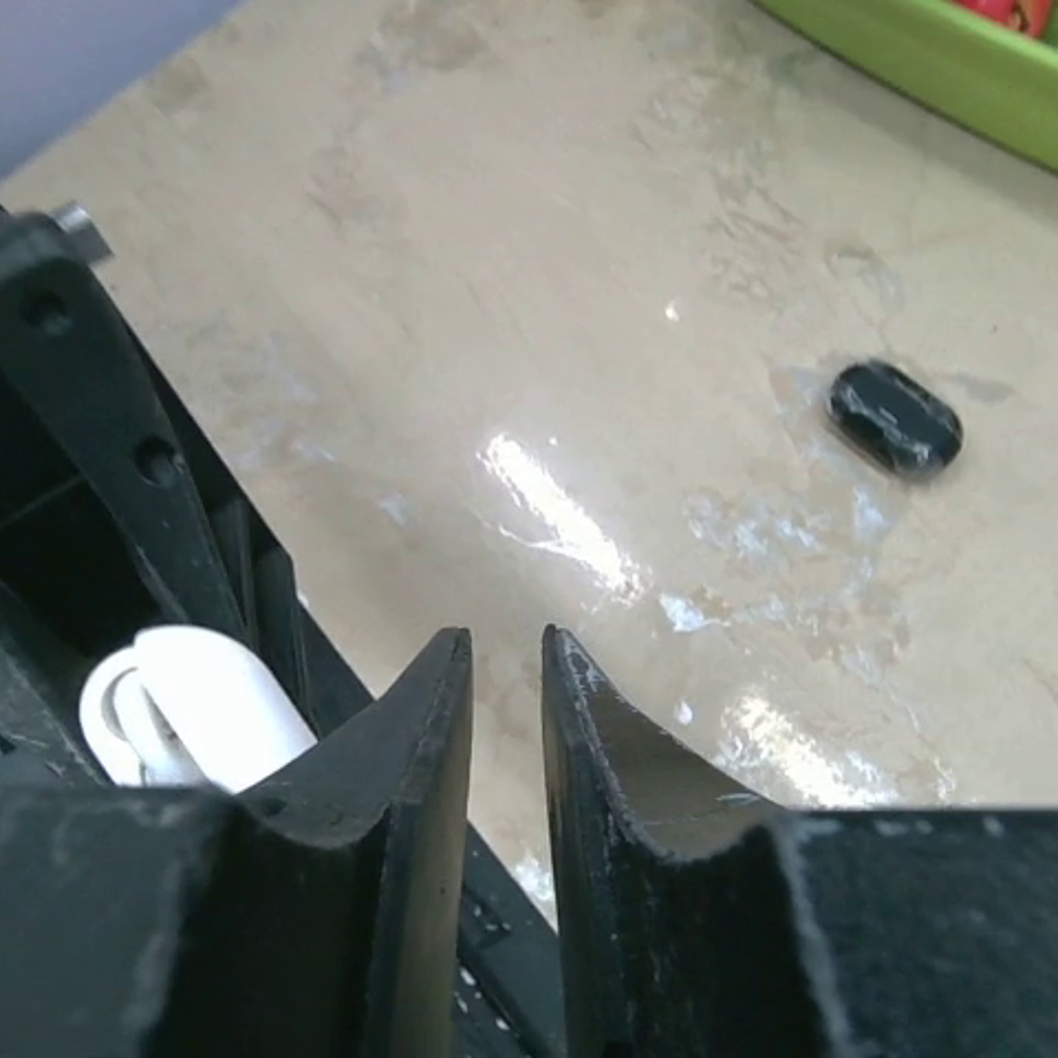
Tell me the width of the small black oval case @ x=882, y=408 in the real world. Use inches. 1.6 in
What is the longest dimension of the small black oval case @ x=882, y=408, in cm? 6.6 cm
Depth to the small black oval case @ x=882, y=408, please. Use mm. 408 mm
